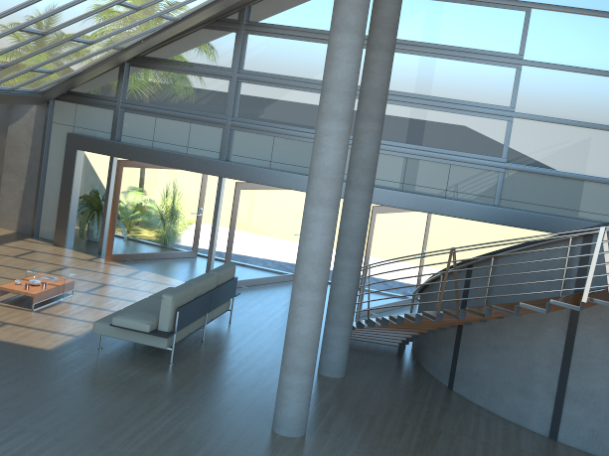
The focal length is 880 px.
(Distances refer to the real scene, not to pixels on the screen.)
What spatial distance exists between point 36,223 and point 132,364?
7825mm

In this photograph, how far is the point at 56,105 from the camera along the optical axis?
17735mm

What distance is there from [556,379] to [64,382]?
585 cm

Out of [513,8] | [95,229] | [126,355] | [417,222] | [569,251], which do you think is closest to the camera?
[569,251]

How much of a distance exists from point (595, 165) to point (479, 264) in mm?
4364

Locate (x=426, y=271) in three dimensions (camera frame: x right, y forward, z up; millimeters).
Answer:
(2850, 20734, -1010)

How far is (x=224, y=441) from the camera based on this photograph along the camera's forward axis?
9336 millimetres

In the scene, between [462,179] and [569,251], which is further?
[462,179]

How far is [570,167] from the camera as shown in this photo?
15003 millimetres

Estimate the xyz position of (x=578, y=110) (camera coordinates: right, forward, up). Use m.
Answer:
(4.63, 14.85, 1.98)

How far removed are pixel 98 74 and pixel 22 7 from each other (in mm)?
5297

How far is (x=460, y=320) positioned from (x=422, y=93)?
5.58m

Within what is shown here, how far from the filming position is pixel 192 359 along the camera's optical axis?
38.9ft

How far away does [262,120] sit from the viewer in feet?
52.5

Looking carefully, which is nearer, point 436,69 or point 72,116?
point 436,69

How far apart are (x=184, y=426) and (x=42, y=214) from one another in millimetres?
9767

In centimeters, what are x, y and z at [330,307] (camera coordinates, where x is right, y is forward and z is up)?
(34, 1191, -106)

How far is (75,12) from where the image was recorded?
12.6 m

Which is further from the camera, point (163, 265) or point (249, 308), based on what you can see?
point (163, 265)

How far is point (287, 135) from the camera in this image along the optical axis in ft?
52.1

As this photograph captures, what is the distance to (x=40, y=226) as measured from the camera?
18.1 meters

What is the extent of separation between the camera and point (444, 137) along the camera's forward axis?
600 inches

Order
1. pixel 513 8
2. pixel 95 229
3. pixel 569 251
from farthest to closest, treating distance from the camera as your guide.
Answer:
pixel 95 229
pixel 513 8
pixel 569 251
